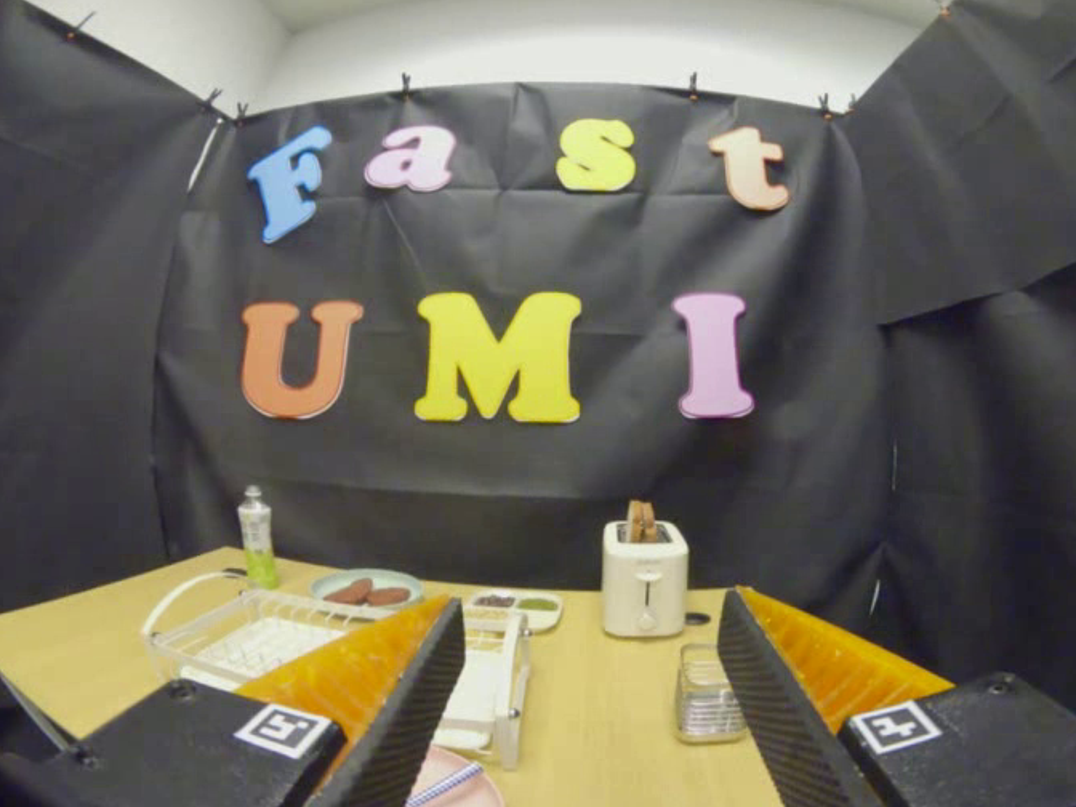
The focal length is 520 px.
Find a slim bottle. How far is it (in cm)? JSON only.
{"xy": [256, 540], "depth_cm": 70.9}
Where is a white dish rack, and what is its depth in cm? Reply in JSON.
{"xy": [500, 684], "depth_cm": 37.6}
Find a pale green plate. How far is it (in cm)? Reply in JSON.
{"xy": [367, 590], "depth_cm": 77.9}
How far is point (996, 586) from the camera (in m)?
0.622
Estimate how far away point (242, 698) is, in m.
0.061
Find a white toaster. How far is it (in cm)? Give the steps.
Location: (644, 580)
Opposite edges: (602, 578), (686, 578)
Span in pixels = 686 − 602 = 84 px
Physical span ≈ 11.8 cm
Depth = focal length × physical span / span in pixels = 520 × 11.8 / 84 = 73.0 cm
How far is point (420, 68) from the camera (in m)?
1.141
